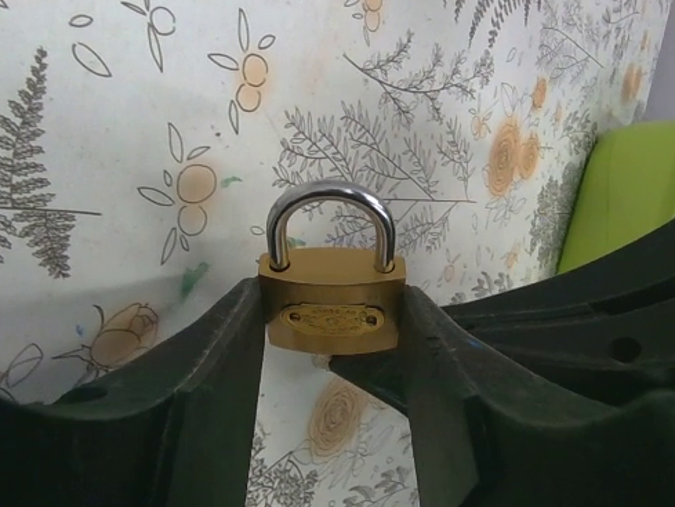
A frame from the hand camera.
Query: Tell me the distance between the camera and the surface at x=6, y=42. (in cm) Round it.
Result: About 10cm.
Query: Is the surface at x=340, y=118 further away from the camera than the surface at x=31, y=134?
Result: Yep.
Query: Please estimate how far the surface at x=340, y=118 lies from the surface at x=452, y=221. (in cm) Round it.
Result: Roughly 11cm.
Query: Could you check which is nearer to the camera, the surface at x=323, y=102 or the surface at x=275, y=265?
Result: The surface at x=275, y=265.
